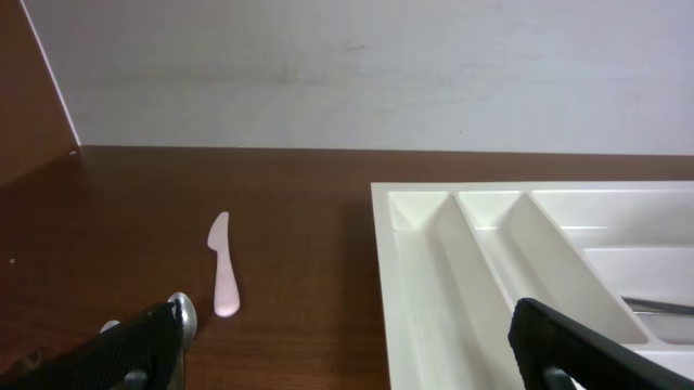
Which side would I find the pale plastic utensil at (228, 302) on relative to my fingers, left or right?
Left
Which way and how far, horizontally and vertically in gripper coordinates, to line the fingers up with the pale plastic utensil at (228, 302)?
Left by 10.5 cm, then down by 14.7 cm
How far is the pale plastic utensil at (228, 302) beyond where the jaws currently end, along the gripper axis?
16.4 cm
